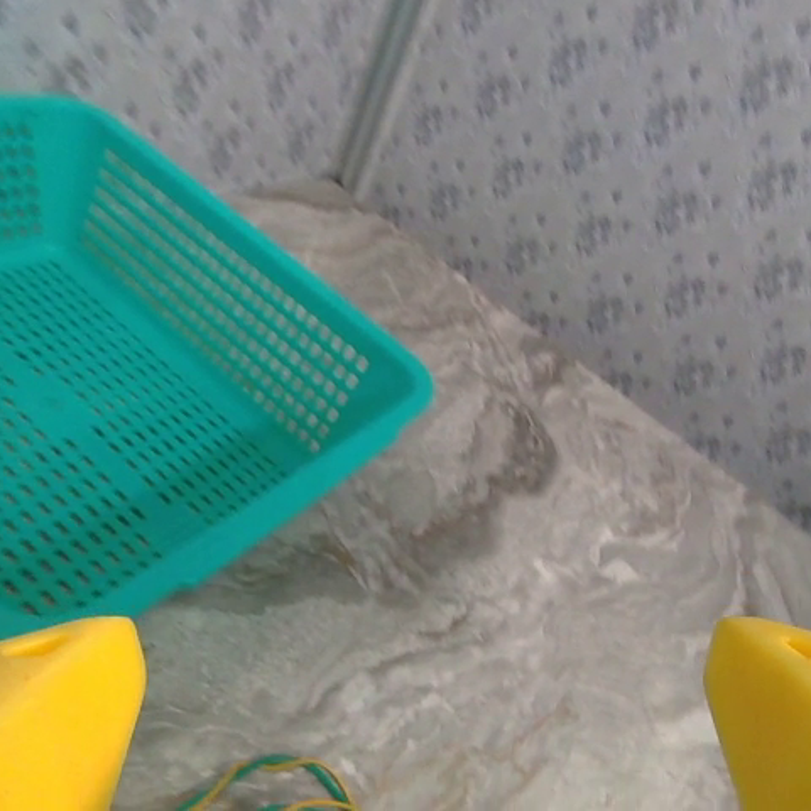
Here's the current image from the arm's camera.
**Question:** Is the teal basket at (x=114, y=389) positioned to the left or right of the gripper in this frame?
**Answer:** left

**Question:** What's the forward offset of the teal basket at (x=114, y=389) from the fingertips along the tool axis?
**Answer:** 31 centimetres

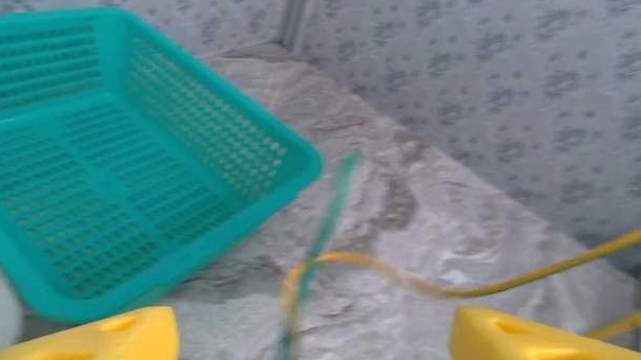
**Question:** Is the teal basket at (x=120, y=165) positioned to the left or right of the gripper in this frame?
**Answer:** left

**Question:** What's the forward offset of the teal basket at (x=120, y=165) from the fingertips along the tool axis?
**Answer:** 34 centimetres

